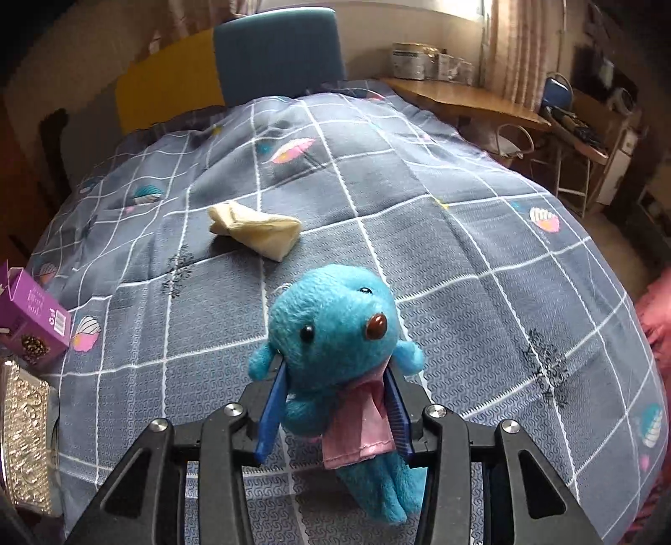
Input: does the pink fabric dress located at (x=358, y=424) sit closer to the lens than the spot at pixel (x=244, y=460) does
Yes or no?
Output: No.
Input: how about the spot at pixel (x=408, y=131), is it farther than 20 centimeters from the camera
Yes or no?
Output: Yes.
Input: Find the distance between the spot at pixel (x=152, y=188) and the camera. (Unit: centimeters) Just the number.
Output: 39.1
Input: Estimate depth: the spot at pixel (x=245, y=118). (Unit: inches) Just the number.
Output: 15.6
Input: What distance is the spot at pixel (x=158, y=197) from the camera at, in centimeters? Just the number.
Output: 38.8
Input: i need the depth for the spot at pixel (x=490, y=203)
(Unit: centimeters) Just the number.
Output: 26.9
